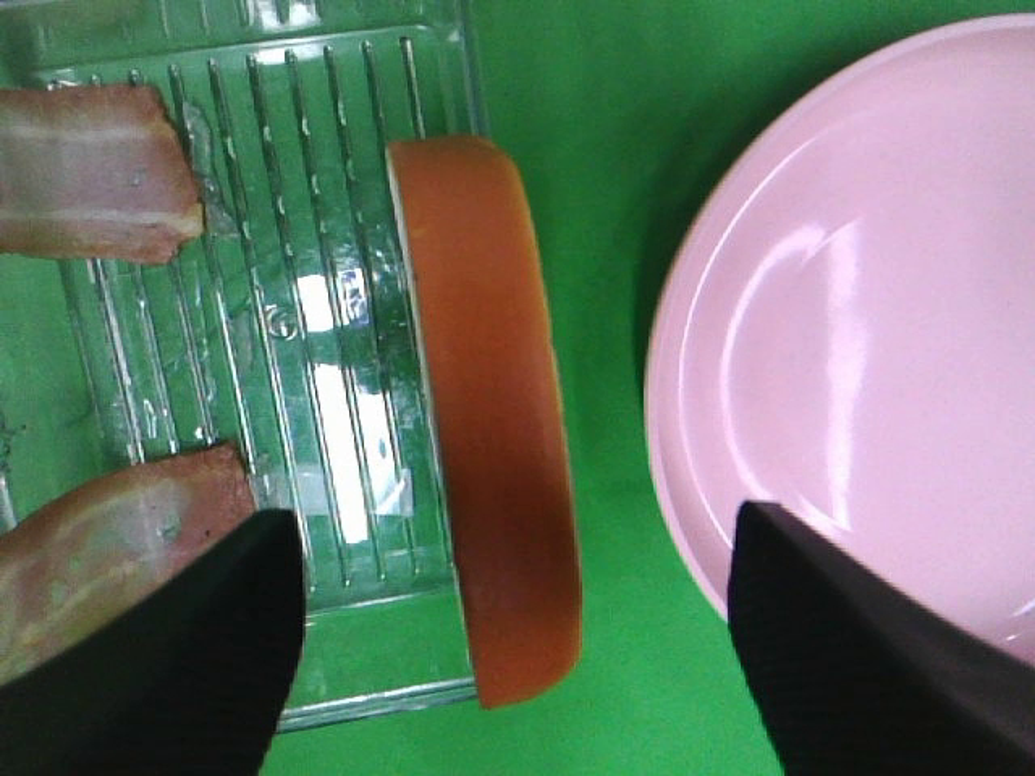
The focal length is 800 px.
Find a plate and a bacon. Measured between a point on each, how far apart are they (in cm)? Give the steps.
Plate: at (843, 354), depth ≈ 25.1 cm
Bacon: at (99, 185), depth ≈ 22.9 cm
Gap in the image plane ≈ 22.6 cm
Depth gap = 25.1 − 22.9 = 2.2 cm
Distance = √(gap in the image plane² + depth gap²) = √(22.6² + 2.2²) = 22.7 cm
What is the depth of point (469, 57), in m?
0.235
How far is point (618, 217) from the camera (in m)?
0.247
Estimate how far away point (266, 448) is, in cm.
24.7
